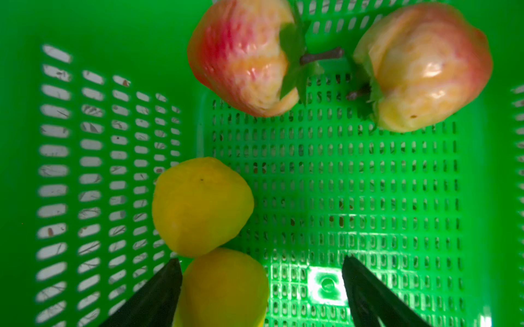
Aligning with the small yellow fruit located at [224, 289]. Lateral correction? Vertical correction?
left: 1.9 cm and down: 0.8 cm
